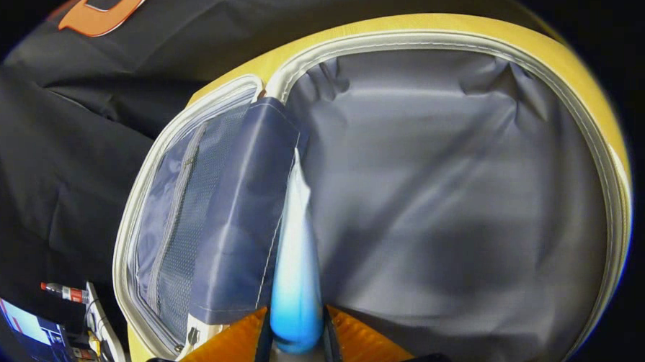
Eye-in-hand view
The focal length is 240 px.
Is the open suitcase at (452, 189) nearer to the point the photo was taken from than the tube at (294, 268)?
no
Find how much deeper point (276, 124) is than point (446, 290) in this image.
4.3 cm
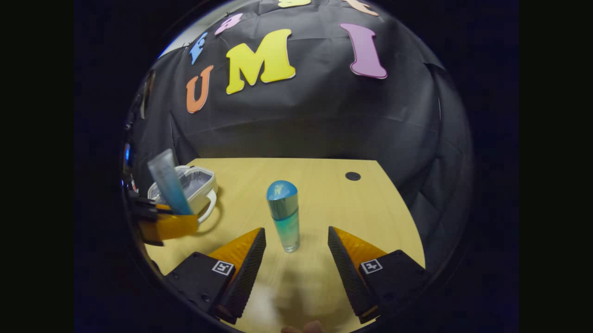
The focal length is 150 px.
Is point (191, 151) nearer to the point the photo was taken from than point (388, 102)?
no
